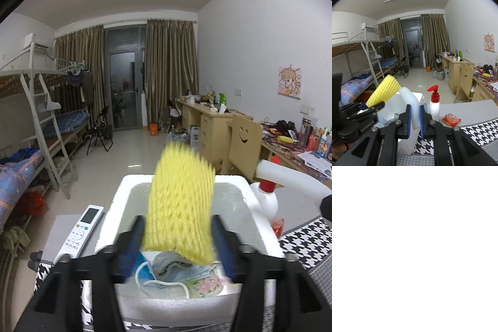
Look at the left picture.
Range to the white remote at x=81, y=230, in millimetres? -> 295 millimetres.
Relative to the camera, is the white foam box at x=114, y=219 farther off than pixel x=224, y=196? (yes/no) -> No.
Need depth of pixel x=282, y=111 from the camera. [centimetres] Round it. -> 116 centimetres.
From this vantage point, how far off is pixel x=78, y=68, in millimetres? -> 2051 millimetres.
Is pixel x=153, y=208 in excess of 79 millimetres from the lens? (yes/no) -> Yes.
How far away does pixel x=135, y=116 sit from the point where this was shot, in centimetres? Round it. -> 361 centimetres.
